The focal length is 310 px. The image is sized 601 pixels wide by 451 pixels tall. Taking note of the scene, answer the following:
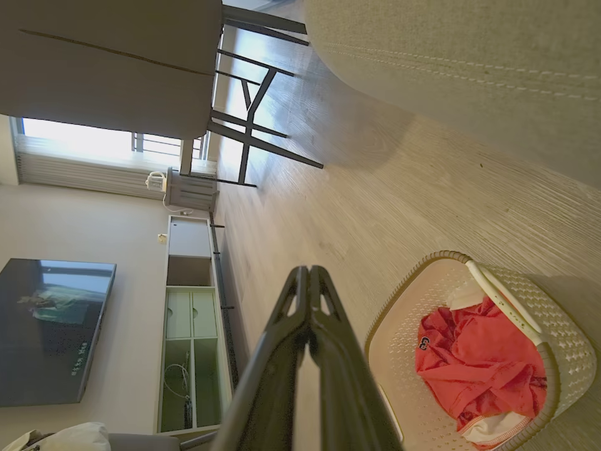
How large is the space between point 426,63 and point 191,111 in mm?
822

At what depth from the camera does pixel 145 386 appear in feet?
6.066

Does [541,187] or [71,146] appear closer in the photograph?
[541,187]

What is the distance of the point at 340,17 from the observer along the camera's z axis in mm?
311

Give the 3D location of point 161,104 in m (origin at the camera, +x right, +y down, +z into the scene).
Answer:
(-0.383, -0.334, 0.852)

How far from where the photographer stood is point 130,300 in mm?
2315

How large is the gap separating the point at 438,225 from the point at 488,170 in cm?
13.7

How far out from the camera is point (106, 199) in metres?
3.239

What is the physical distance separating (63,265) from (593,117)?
9.799 ft

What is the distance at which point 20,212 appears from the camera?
2800 mm

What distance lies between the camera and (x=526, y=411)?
34.9 centimetres

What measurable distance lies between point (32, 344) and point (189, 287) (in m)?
0.938

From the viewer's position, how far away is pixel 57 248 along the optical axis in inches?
101.07

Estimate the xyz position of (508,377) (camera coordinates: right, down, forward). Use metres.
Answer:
(0.253, 0.184, 0.366)

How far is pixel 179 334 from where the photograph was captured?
1.844 metres

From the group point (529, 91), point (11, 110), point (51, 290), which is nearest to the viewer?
point (529, 91)

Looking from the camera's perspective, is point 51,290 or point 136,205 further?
point 136,205
